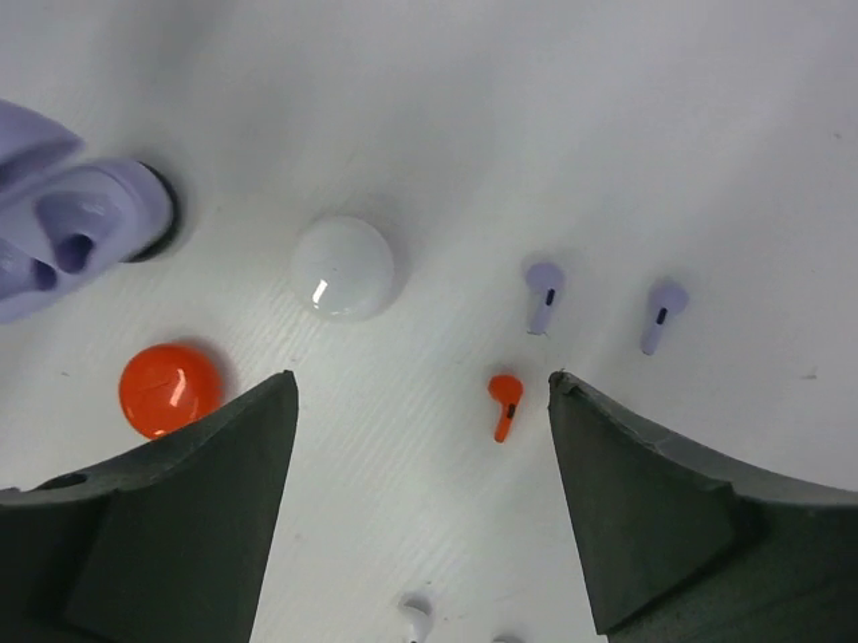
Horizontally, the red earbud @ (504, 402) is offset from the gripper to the right.
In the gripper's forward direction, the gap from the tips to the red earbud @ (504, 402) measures 1.7 in.
